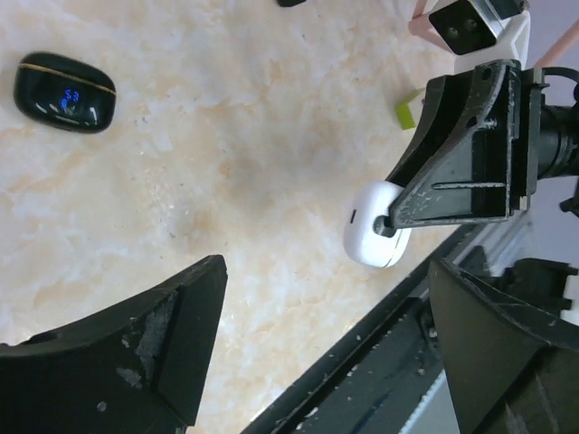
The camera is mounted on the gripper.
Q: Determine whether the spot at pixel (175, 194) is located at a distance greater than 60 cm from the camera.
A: nope
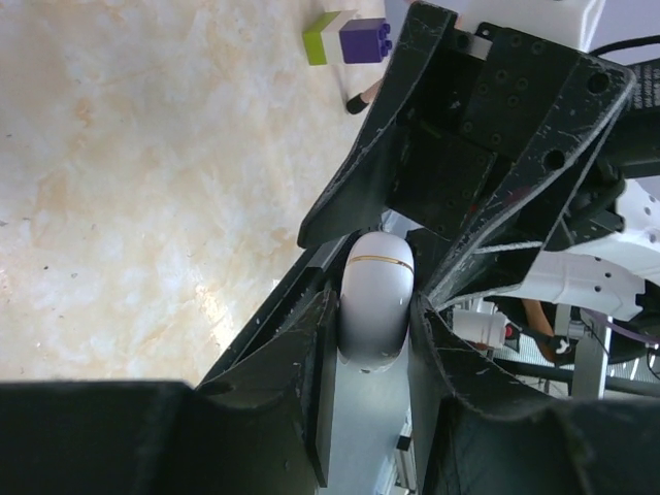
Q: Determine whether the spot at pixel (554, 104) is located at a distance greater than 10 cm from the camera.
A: yep
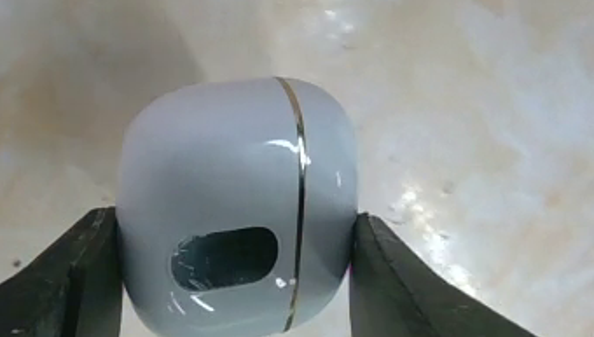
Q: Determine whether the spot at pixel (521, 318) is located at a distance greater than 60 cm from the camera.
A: nope
